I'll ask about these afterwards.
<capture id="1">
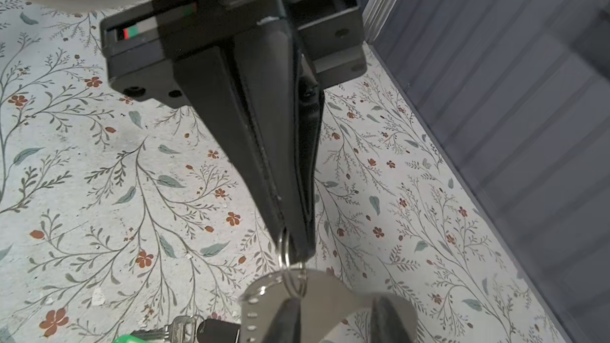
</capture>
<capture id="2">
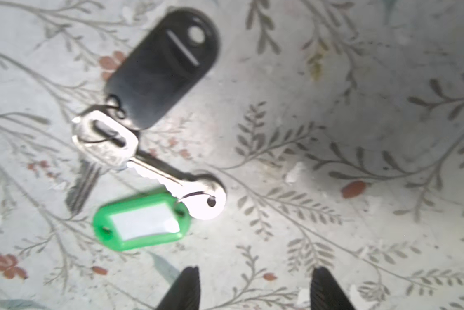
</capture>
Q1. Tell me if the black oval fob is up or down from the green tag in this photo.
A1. up

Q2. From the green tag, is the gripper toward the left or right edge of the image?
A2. right

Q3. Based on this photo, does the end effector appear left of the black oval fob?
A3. no

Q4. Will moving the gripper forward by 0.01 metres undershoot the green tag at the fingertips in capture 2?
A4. yes

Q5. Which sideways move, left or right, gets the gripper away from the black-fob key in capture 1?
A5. right

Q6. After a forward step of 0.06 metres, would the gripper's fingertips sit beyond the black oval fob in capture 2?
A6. yes

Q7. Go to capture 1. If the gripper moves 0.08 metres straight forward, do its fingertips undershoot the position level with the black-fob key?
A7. yes

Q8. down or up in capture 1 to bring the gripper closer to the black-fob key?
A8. down

